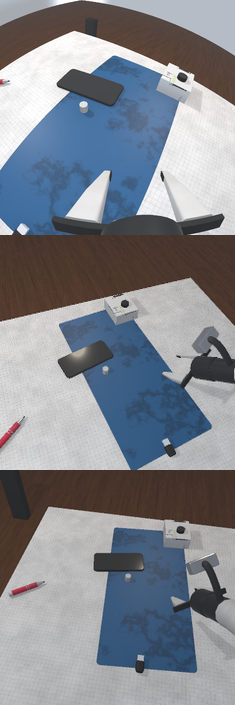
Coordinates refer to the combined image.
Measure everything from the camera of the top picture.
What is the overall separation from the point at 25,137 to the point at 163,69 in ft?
1.419

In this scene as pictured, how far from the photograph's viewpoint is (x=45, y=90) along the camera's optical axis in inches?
13.41

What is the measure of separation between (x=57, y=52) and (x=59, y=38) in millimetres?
130

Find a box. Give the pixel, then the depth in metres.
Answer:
[174,84], 0.343 metres

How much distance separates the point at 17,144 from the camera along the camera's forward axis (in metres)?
0.249

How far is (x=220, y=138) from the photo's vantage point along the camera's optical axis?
31.0 cm

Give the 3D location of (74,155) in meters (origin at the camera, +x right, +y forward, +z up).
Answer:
(-0.076, 0.255, -0.067)

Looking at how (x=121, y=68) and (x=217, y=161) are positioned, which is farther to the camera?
(x=121, y=68)

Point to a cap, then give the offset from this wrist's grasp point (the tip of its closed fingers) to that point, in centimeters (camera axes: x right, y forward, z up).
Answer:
(84, 106), offset (-9.0, 12.9, 8.8)

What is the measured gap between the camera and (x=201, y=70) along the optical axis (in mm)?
2030

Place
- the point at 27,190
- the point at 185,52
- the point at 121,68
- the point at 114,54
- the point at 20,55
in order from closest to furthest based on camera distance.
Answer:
the point at 27,190 → the point at 121,68 → the point at 114,54 → the point at 20,55 → the point at 185,52

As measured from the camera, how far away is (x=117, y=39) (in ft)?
7.411

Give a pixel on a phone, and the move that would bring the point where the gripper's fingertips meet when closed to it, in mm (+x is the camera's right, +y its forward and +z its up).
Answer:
[91, 87], offset (-85, 182, 140)

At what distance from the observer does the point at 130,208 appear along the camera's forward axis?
209 millimetres

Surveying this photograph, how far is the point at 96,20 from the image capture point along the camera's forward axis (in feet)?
4.625

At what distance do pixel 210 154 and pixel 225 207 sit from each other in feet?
0.415

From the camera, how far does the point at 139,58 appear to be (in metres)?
0.476

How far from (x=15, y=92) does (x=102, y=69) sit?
0.824ft

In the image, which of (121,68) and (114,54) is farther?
(114,54)

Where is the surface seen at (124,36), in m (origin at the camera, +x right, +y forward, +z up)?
(0.101, 2.376, 1.429)
